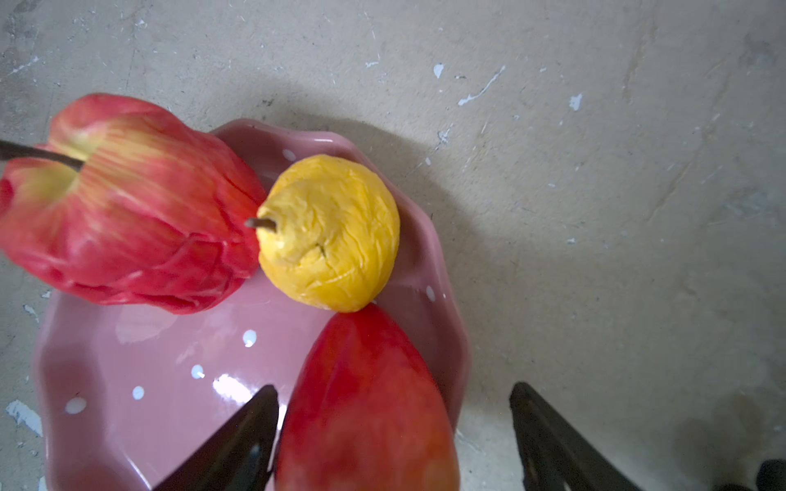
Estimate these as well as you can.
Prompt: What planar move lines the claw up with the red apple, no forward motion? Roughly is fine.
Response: 7 centimetres to the left, 6 centimetres up

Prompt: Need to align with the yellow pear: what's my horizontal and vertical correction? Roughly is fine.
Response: 2 centimetres to the left, 5 centimetres up

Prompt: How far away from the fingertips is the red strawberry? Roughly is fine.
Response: approximately 2 centimetres

